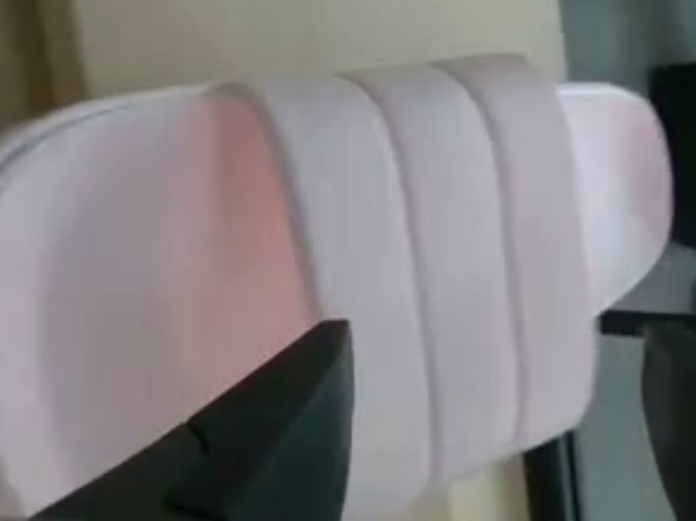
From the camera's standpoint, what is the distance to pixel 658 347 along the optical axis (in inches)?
3.74

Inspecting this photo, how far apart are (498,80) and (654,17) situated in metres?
2.583

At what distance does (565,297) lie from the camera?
0.163 m

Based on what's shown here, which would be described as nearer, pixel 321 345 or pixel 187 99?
pixel 321 345

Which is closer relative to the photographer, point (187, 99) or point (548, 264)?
point (187, 99)

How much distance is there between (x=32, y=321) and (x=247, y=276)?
0.107 ft

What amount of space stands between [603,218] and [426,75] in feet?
0.344

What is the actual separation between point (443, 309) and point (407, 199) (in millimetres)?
22

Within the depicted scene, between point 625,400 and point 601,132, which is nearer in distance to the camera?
point 601,132

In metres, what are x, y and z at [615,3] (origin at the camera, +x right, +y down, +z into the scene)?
(0.808, -0.776, 2.239)

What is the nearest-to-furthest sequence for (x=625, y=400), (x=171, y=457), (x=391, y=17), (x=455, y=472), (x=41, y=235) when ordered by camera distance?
(x=171, y=457)
(x=41, y=235)
(x=455, y=472)
(x=391, y=17)
(x=625, y=400)

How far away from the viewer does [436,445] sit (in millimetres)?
150

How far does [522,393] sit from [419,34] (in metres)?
0.121

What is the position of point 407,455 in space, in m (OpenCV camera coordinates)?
(0.012, 0.036, 0.146)

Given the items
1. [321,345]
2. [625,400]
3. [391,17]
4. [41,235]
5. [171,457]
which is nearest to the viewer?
[171,457]

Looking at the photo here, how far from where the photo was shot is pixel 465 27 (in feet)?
0.806

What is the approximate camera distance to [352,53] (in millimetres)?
213

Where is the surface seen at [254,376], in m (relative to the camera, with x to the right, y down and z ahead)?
(-0.010, 0.013, 0.091)

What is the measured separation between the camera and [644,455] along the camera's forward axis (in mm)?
2393

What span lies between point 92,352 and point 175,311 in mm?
14

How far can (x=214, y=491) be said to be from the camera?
66 millimetres

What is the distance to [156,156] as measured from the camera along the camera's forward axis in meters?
0.131

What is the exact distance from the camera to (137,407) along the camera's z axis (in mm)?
130
